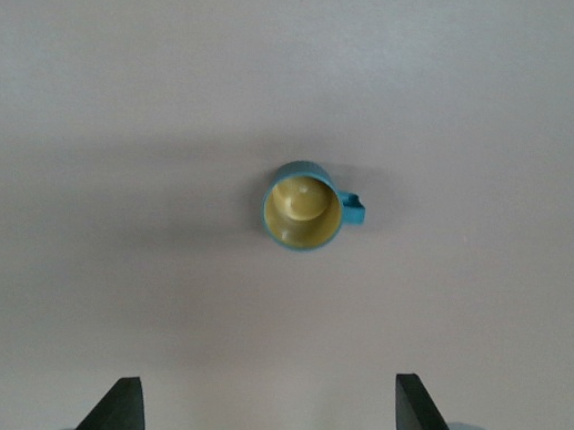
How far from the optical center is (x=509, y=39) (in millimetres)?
458

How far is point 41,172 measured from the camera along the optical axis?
1.729ft

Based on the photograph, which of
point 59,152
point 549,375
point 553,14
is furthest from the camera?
point 549,375

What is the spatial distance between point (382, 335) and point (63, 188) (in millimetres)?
446

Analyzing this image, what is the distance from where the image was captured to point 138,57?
0.484 m

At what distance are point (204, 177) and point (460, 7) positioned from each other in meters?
0.338

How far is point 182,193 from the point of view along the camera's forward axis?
526mm

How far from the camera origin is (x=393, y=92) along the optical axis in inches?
18.89

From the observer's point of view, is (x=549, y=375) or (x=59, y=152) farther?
(x=549, y=375)

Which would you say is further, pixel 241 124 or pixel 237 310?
pixel 237 310

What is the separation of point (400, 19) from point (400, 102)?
86 mm

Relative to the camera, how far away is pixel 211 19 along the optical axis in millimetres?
469

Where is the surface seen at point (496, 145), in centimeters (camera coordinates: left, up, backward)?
(-24.2, 8.0, -49.0)

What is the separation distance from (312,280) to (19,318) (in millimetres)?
404

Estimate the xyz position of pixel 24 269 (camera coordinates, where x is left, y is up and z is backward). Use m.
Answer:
(0.343, -0.072, -0.565)

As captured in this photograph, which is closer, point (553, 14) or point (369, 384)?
point (553, 14)

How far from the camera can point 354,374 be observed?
0.586m

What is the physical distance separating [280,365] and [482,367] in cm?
27.7

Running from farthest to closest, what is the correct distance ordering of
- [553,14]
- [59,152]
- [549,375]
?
[549,375]
[59,152]
[553,14]

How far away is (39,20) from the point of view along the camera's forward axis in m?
0.479

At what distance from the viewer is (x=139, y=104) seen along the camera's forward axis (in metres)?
0.498

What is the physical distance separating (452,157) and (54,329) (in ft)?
1.857

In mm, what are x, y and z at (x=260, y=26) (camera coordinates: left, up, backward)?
(28, 204, -468)
